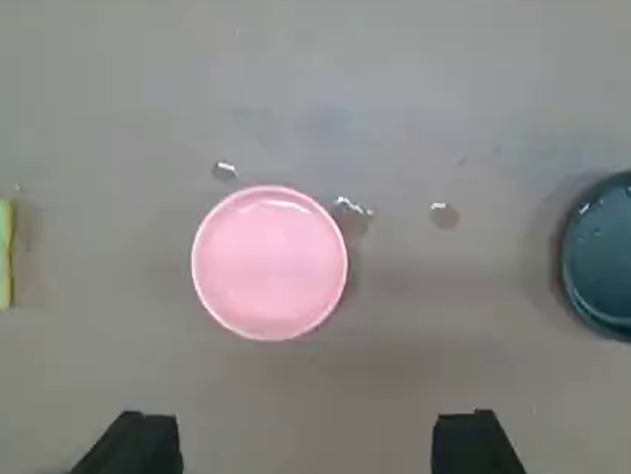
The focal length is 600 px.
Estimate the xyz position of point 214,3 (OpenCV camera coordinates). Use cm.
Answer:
(-9.2, -21.3, 54.9)

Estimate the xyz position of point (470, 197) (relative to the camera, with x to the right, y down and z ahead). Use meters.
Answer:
(0.147, -0.037, 0.559)

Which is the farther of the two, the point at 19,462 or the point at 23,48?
the point at 19,462

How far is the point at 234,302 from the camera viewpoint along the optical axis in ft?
1.810

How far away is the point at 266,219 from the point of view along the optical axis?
1.797ft

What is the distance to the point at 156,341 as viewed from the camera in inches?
23.21

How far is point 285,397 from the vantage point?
0.590 meters

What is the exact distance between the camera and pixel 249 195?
0.524 meters

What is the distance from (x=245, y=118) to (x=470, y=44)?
0.220 meters

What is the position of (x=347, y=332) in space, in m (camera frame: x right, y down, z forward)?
(0.031, 0.092, 0.580)

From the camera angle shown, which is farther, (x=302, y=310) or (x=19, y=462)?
(x=19, y=462)

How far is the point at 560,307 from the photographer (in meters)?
0.567

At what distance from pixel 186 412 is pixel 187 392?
2.1cm

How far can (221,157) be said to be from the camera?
56.6 cm

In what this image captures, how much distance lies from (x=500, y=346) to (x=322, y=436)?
19.6 centimetres

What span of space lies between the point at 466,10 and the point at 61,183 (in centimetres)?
41.1

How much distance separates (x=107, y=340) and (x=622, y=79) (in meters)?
0.549

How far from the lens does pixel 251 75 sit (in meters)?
0.556

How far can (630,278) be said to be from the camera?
0.557m

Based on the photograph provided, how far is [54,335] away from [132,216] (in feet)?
0.463
